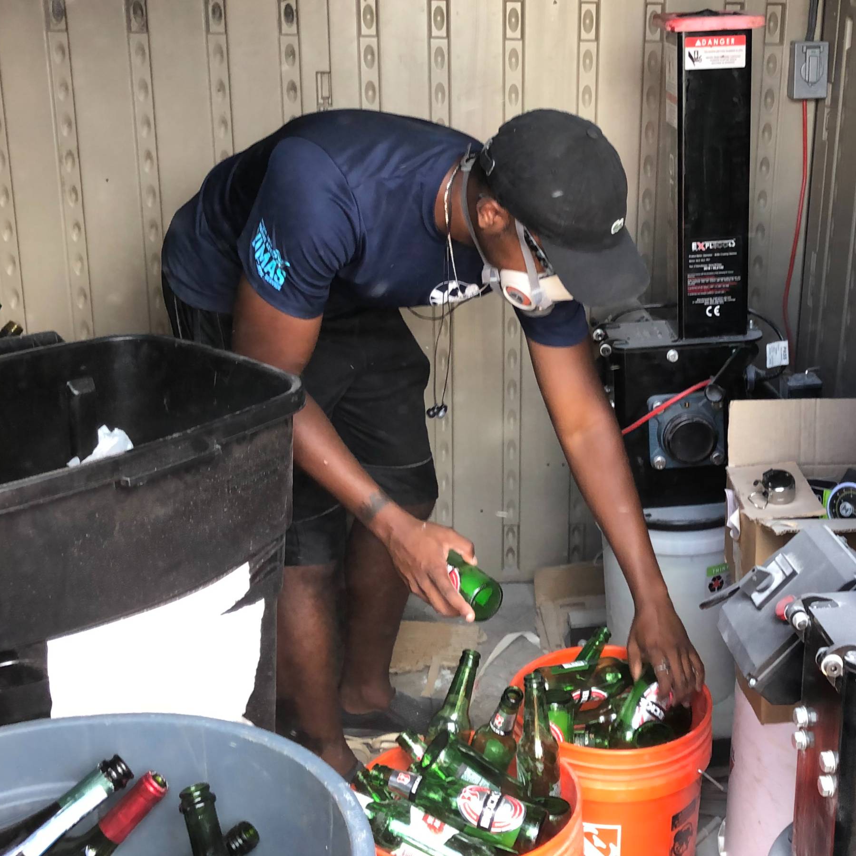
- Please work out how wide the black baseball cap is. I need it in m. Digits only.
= 0.15
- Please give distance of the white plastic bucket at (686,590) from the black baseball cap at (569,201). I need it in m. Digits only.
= 0.90
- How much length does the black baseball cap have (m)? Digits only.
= 0.28
